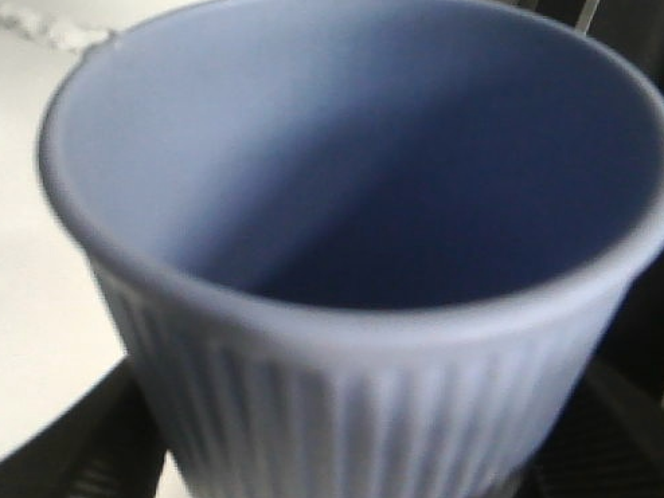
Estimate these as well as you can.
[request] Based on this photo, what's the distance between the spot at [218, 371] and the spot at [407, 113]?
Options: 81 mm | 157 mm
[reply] 81 mm
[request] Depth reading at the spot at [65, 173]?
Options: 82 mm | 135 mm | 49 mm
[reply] 82 mm
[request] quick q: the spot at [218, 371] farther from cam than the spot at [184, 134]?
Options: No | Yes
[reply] No
